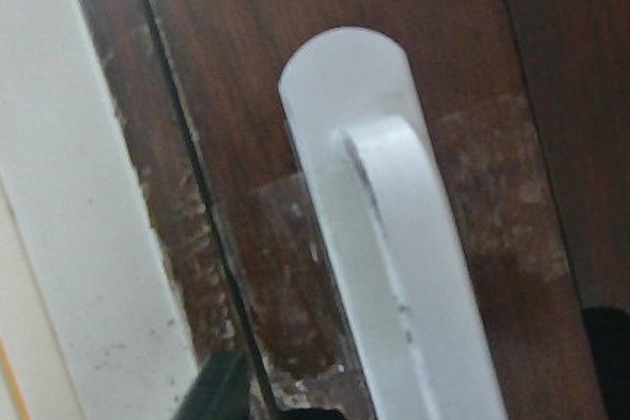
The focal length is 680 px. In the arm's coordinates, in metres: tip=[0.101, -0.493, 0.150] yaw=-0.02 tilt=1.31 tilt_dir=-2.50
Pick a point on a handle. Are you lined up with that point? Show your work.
Handle: at (407, 314)
Where the gripper would land if lowered straight down: (452, 346)
Gap right in the image ≈ 0.007 m (measured parallel to the ground, though from here the point appears left of the landing spot)
Gap up in the image ≈ 0.033 m
Image right, in the arm's axes = (cos(yaw), sin(yaw)) = (cos(-0.02), sin(-0.02)) = (1.000, -0.020)
Image up, in the arm's axes = (-sin(yaw), cos(yaw)) = (0.020, 1.000)
Move = gap right × image right + gap up × image up = 0.007 × (1.000, -0.020) + 0.033 × (0.020, 1.000) = (0.008, 0.033) m
New position = tip + move = (0.101, -0.493) + (0.008, 0.033) = (0.109, -0.460) m
Length of the move = √(0.008² + 0.033²) = 0.034 m
Lined up (within 0.02 m)? 0.034 ≥ 0.02, so no
